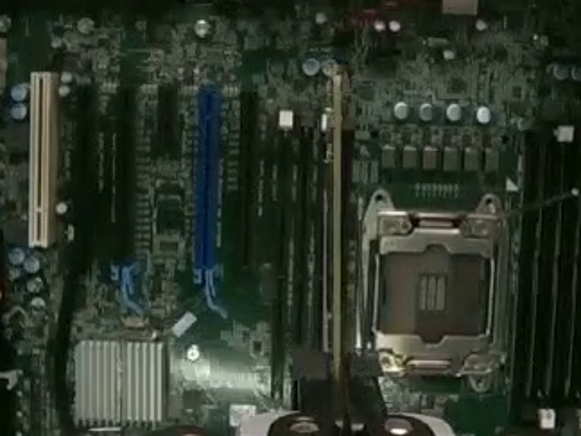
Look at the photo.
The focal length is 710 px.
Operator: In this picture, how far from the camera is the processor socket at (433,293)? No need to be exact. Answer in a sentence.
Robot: From the viewpoint of this photo, the processor socket at (433,293) is 37 centimeters away.
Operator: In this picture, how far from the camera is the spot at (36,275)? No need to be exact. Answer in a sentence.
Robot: From the viewpoint of this photo, the spot at (36,275) is 37 centimeters away.
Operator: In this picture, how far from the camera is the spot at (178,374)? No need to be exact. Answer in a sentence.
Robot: From the viewpoint of this photo, the spot at (178,374) is 38 centimeters away.
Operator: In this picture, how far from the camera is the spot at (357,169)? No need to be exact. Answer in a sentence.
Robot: From the viewpoint of this photo, the spot at (357,169) is 36 centimeters away.
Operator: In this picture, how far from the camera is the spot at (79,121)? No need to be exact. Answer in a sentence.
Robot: From the viewpoint of this photo, the spot at (79,121) is 35 centimeters away.
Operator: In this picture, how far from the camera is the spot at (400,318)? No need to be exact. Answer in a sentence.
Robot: From the viewpoint of this photo, the spot at (400,318) is 37 centimeters away.
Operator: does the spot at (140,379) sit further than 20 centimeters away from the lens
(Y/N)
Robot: Y
